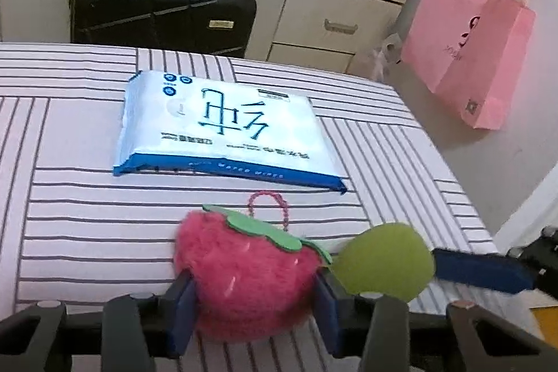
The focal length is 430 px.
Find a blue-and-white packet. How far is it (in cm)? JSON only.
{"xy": [179, 121], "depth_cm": 22.6}
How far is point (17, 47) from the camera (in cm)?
26.5
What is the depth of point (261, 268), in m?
0.135
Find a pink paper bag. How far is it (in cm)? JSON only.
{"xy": [466, 44], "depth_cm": 76.2}
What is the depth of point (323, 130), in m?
0.287
